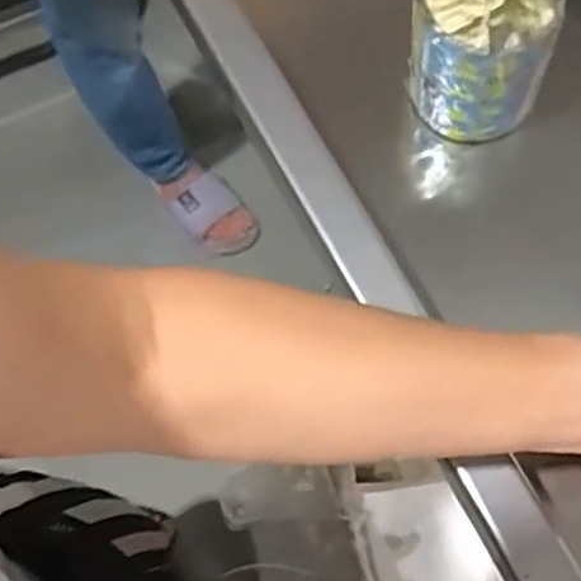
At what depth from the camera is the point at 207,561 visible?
1275 mm

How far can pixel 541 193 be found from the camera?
0.957 m

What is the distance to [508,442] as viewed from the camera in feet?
1.135

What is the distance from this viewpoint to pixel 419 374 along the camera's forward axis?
33.0cm

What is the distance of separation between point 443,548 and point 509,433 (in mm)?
437

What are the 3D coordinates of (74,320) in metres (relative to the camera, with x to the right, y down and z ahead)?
(-0.077, 0.012, 0.295)

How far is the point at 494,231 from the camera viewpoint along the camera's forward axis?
3.281ft

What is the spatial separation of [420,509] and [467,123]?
387 millimetres

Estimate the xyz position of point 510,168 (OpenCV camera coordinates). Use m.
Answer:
(0.263, -0.141, 0.949)

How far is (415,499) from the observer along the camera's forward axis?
0.749 meters

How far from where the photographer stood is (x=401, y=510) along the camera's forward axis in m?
0.748

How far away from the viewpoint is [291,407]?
325 mm

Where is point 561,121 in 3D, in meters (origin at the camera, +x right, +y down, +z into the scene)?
(0.313, -0.190, 0.924)

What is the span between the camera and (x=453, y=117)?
1.741ft
